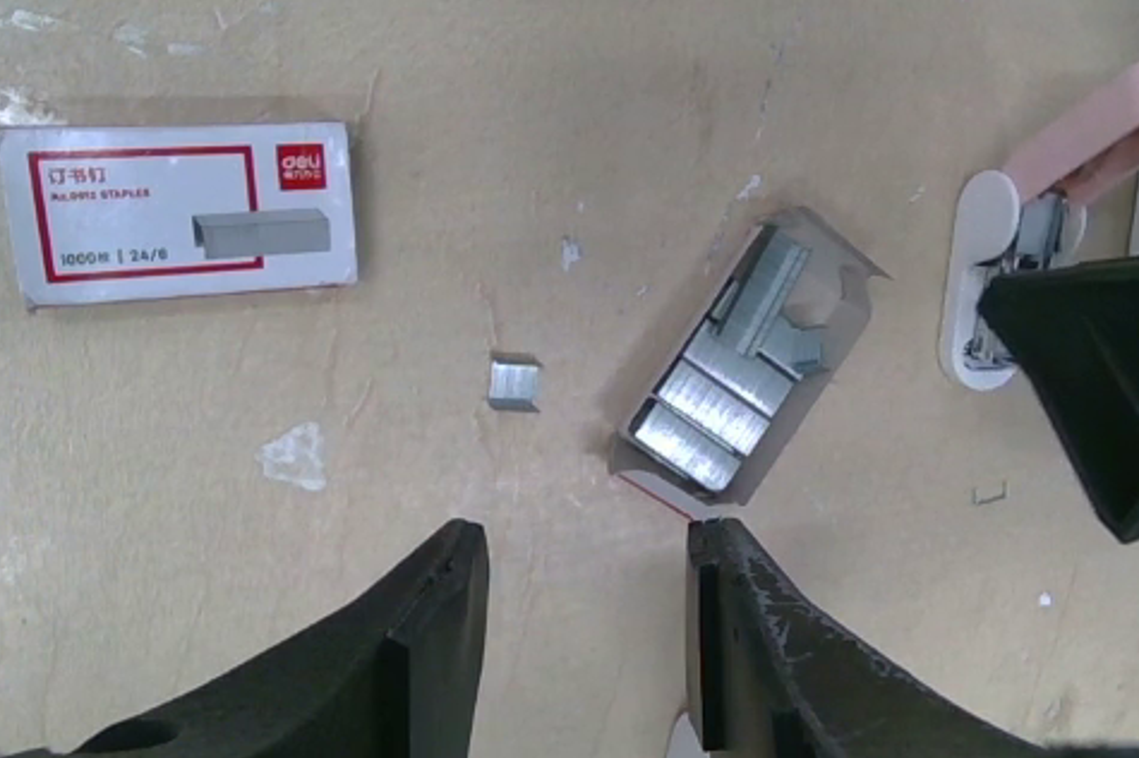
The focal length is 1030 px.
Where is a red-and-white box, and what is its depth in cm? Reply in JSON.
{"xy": [183, 212], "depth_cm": 21.9}
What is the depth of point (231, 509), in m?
0.250
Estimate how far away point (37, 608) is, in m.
0.238
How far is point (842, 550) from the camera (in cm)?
32.0
